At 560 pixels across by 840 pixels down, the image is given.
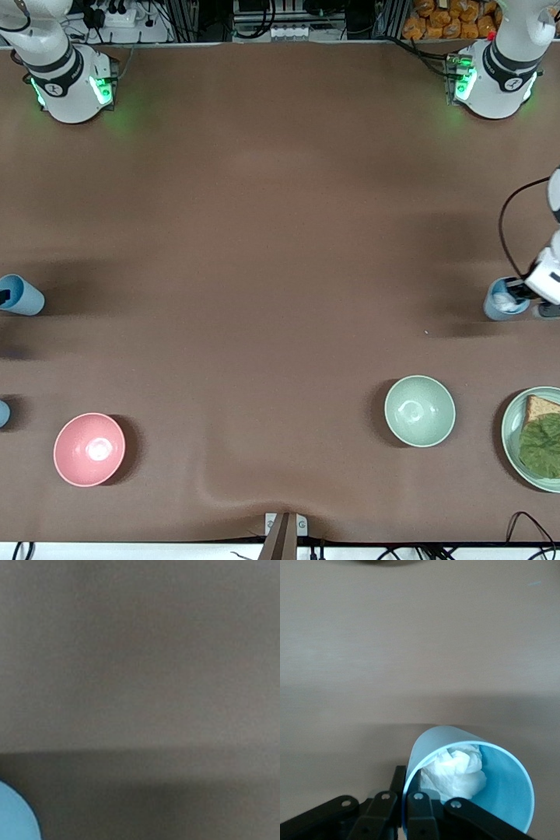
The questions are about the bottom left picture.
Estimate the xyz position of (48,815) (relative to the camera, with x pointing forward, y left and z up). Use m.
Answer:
(0.190, 0.031, -0.040)

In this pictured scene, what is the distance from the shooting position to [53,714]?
0.172 m

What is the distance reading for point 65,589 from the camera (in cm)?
15.5

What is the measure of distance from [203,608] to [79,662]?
1.52 inches

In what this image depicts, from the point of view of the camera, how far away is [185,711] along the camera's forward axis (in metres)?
0.169

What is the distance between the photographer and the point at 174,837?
190 mm

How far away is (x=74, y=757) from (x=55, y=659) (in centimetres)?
3.4

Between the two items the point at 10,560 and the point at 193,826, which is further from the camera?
the point at 193,826

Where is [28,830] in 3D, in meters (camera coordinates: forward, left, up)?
(0.171, 0.035, -0.041)

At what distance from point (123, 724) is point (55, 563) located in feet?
0.169

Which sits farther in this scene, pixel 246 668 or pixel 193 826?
pixel 193 826

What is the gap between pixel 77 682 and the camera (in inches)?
6.56

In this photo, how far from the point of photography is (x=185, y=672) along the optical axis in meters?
0.163

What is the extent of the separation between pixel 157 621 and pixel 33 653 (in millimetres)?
37

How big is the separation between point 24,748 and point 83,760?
0.020 metres

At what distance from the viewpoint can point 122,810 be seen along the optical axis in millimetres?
186

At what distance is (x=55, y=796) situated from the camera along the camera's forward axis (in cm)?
18.6

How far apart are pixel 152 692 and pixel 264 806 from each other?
0.054 meters

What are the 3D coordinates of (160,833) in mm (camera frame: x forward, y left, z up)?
(189, -7, -45)

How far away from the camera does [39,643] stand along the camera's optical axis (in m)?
0.162
